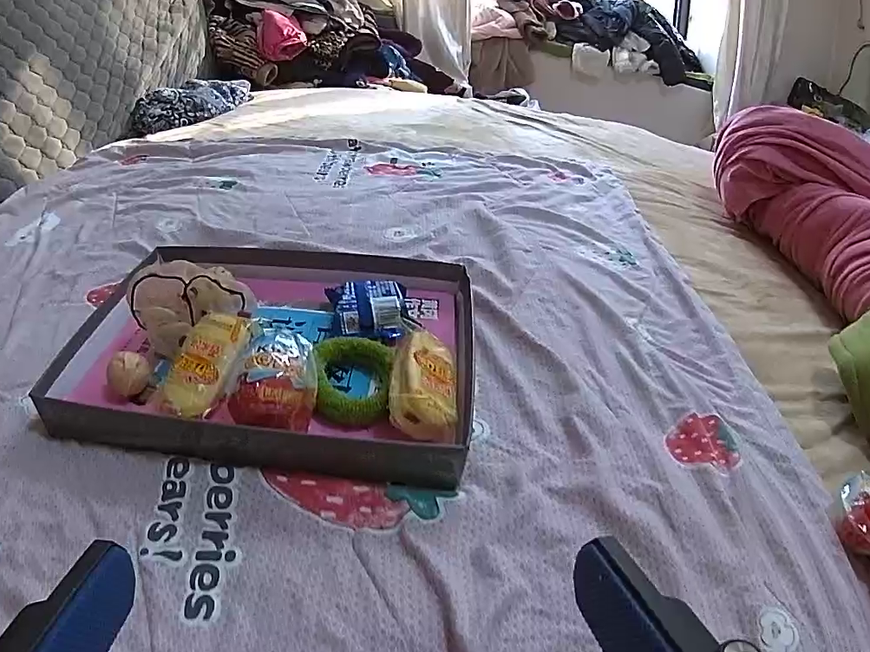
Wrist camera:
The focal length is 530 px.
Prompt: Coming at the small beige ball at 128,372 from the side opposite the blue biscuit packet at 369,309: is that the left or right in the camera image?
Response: left

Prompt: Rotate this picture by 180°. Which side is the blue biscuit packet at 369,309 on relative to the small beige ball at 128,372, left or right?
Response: left

